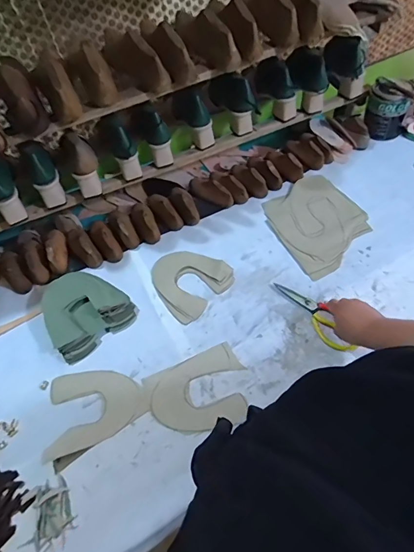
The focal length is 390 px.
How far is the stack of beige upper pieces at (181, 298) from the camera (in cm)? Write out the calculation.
Endpoints: (171, 313), (223, 261)
Actual span ≈ 16.9 cm
Apparent span = √((223 − 171)² + (313 − 261)²) = 74 px
Depth = focal length × actual span / apparent span = 390 × 16.9 / 74 = 89.1 cm
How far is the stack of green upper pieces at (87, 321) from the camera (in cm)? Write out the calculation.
Endpoints: (52, 343), (124, 292)
Actual span ≈ 19.1 cm
Apparent span = √((124 − 52)² + (343 − 292)²) = 88 px
Depth = focal length × actual span / apparent span = 390 × 19.1 / 88 = 84.6 cm
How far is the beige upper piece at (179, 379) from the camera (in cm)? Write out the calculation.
Endpoints: (151, 413), (244, 367)
Actual span ≈ 19.5 cm
Apparent span = √((244 − 151)² + (413 − 367)²) = 104 px
Depth = focal length × actual span / apparent span = 390 × 19.5 / 104 = 73.1 cm
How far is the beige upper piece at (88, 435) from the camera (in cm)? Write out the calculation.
Endpoints: (50, 399), (142, 399)
Actual span ≈ 17.3 cm
Apparent span = 142 − 50 = 92 px
Depth = focal length × actual span / apparent span = 390 × 17.3 / 92 = 73.3 cm
